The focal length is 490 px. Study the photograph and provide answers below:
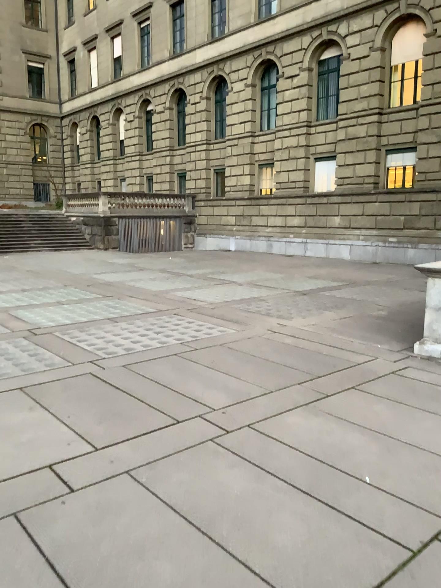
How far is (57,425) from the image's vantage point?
3.99 m

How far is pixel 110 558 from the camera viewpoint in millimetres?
2447

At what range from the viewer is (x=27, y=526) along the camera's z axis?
2.68 metres

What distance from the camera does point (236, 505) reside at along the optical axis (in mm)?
2922

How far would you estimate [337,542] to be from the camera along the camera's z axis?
2.60 meters

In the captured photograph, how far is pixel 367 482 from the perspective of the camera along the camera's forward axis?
3.18m

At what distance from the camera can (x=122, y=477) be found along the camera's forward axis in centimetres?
321

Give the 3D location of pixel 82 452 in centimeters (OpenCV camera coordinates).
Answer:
(-100, 120, 355)

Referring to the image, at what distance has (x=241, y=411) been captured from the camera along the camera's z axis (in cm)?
432

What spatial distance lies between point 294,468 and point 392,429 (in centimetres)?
108

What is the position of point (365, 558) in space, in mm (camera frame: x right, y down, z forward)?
(739, 1374, 2475)

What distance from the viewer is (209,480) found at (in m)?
3.20

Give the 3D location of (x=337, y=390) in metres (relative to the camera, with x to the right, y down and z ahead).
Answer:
(1.17, 1.02, 4.81)

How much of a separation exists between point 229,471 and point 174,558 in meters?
0.92

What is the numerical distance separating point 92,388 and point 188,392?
956mm
